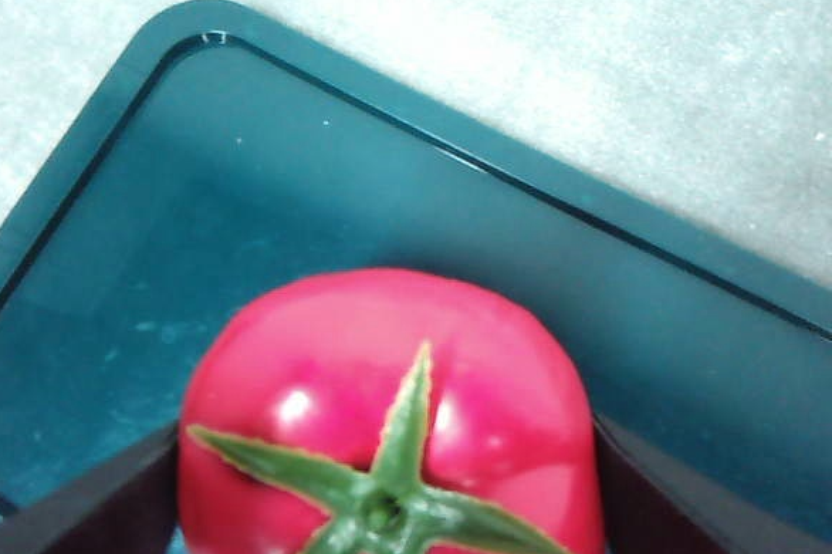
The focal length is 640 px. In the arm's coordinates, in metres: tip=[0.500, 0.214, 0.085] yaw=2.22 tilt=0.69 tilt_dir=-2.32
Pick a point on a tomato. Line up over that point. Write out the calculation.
Tomato: at (385, 443)
Going straight down, the gripper lands at: (394, 438)
Error right in the image ≈ 0.003 m
Error up in the image ≈ -0.003 m
Image right, in the arm's axes = (cos(yaw), sin(yaw)) = (cos(2.22), sin(2.22)) = (-0.605, 0.797)
Image up, in the arm's axes = (-sin(yaw), cos(yaw)) = (-0.797, -0.605)
Move = error right × image right + error up × image up = 0.003 × (-0.605, 0.797) + (-0.003) × (-0.797, -0.605) = (0.001, 0.004) m
New position = tip + move = (0.500, 0.214) + (0.001, 0.004) = (0.501, 0.218) m
Length of the move = √(0.001² + 0.004²) = 0.004 m
Lined up already (within 0.02 m)? 0.004 < 0.02, so yes
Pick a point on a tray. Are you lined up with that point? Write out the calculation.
Tray: at (138, 230)
Going straight down, the gripper lands at: (394, 438)
Error right in the image ≈ -0.075 m
Error up in the image ≈ 0.058 m
Image right, in the arm's axes = (cos(yaw), sin(yaw)) = (cos(2.22), sin(2.22)) = (-0.605, 0.797)
Image up, in the arm's axes = (-sin(yaw), cos(yaw)) = (-0.797, -0.605)
Move = error right × image right + error up × image up = -0.075 × (-0.605, 0.797) + 0.058 × (-0.797, -0.605) = (-0.001, -0.095) m
New position = tip + move = (0.500, 0.214) + (-0.001, -0.095) = (0.499, 0.119) m
Length of the move = √((-0.001)² + (-0.095)²) = 0.095 m
Lined up (within 0.02 m)? 0.095 ≥ 0.02, so no
